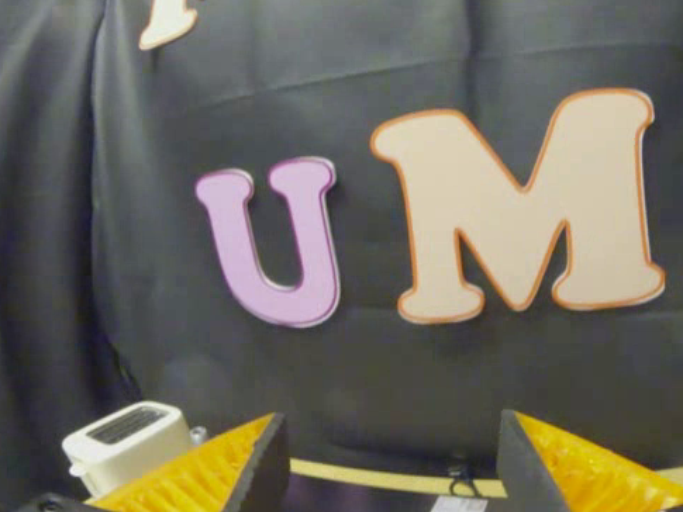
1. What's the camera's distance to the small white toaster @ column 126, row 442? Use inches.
Roughly 22.8 in from the viewpoint.
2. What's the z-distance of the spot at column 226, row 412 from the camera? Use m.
I'd say 0.871 m.
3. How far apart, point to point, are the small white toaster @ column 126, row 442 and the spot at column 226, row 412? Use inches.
Close to 12.2 in.
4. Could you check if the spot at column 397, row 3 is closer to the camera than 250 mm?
No
